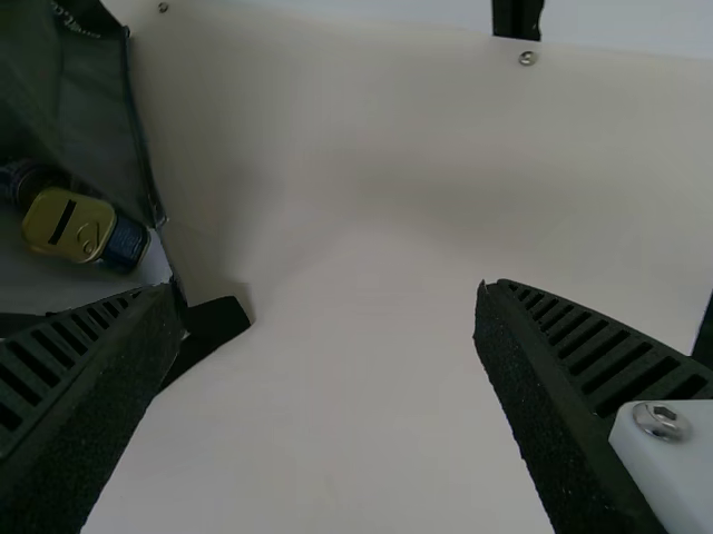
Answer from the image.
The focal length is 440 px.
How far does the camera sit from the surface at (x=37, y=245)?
The depth is 38 cm.
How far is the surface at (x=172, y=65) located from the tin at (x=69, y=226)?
~22 cm
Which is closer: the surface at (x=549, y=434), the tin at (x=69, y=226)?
That would be the surface at (x=549, y=434).
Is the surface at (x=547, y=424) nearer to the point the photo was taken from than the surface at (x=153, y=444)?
yes
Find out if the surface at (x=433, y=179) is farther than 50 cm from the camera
no
